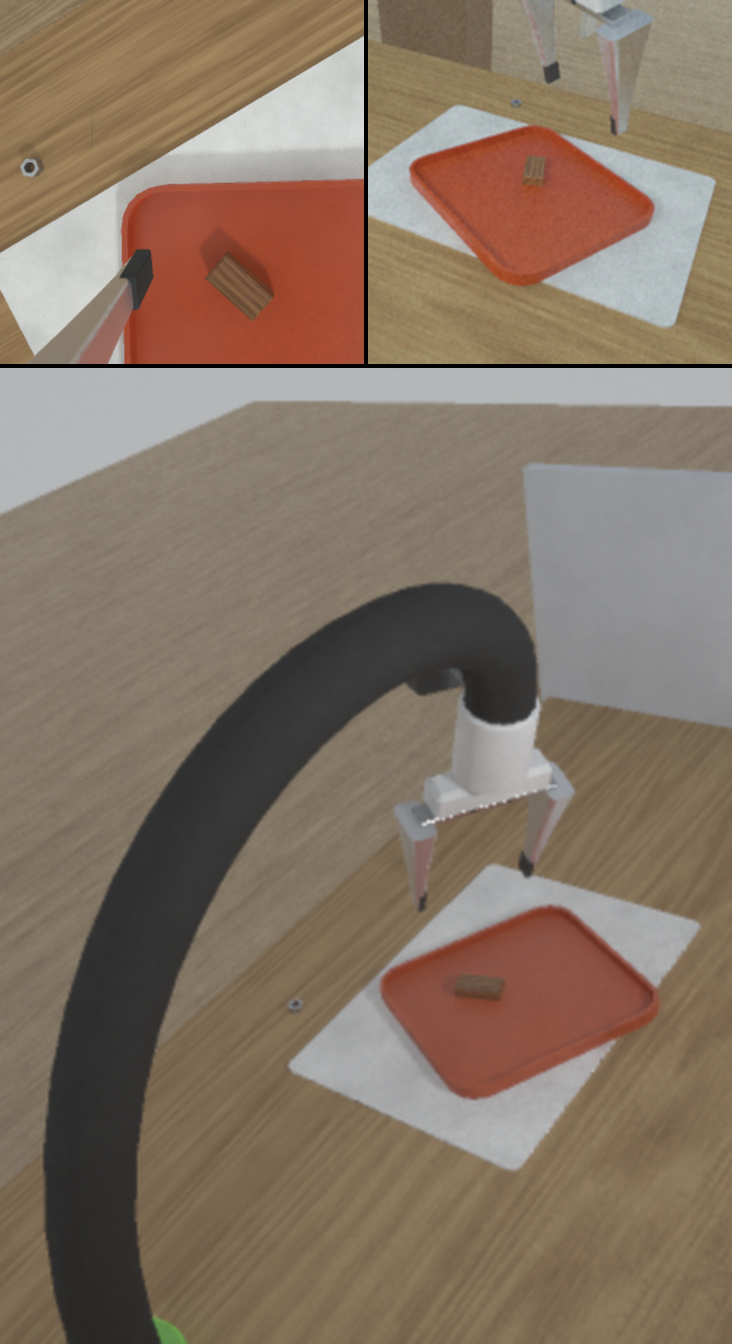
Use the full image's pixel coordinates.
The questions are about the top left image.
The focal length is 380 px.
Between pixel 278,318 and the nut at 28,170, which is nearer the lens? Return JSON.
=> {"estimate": "pixel 278,318"}
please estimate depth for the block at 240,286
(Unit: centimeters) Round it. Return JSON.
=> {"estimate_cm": 26}
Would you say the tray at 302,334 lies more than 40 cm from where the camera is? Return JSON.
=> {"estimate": false}
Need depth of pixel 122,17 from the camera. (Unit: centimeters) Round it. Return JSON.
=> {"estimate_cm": 29}
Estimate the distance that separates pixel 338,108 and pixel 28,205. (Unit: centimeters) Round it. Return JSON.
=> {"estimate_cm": 24}
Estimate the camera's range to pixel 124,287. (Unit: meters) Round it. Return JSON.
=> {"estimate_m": 0.17}
